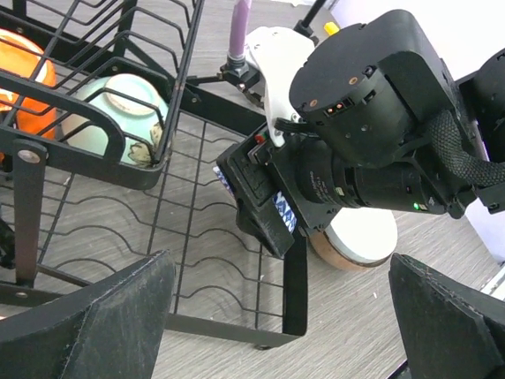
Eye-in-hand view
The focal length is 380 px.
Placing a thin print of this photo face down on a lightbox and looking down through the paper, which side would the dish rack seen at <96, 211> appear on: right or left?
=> right
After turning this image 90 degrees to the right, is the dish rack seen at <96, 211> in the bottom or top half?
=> top
